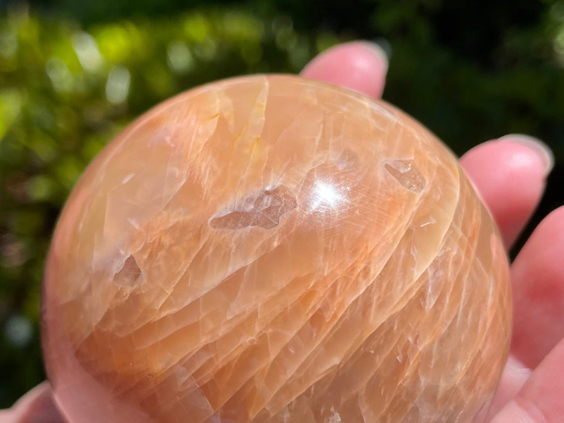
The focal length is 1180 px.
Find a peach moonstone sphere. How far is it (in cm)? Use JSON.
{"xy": [274, 309], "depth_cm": 15.6}
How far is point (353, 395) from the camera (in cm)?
15.8
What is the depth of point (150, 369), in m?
0.159
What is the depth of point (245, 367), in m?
0.157
